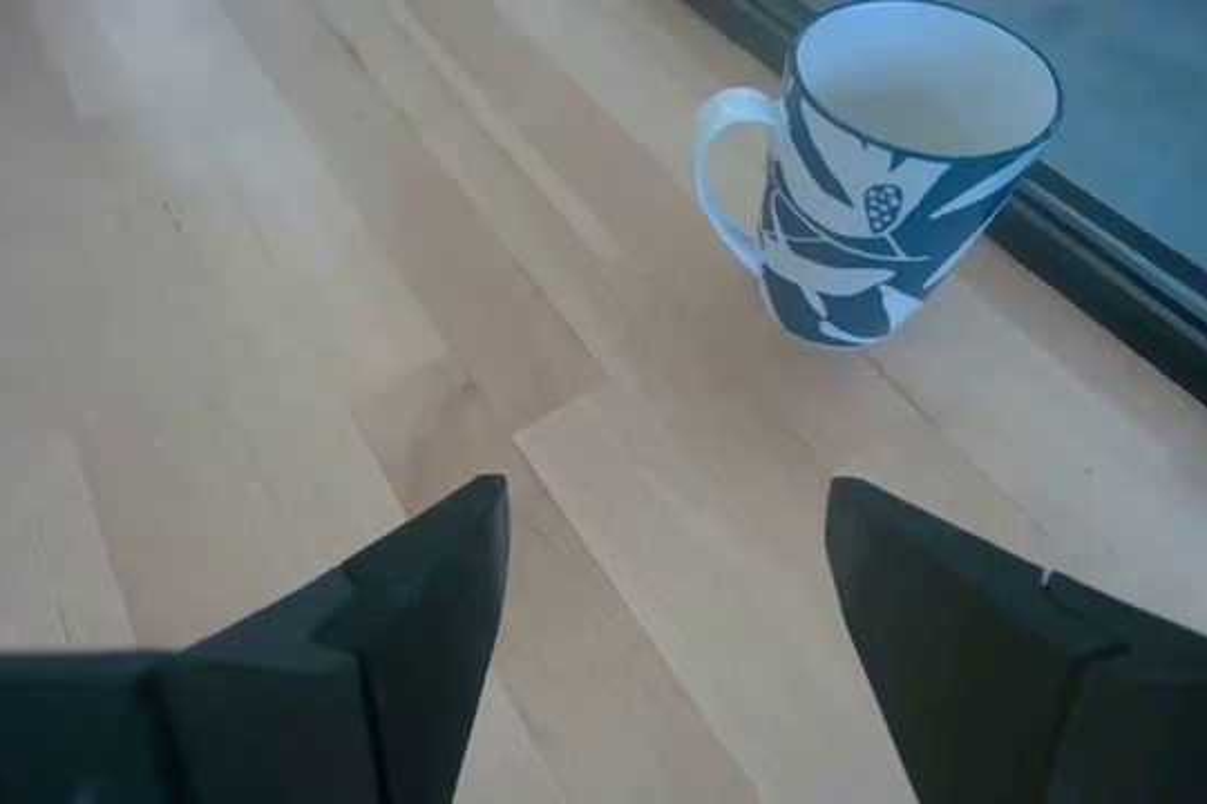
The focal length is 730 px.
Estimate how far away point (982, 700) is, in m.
0.070
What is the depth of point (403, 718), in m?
0.067
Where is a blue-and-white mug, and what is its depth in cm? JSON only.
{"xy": [910, 119], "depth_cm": 27.3}
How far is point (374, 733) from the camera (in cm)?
6.1
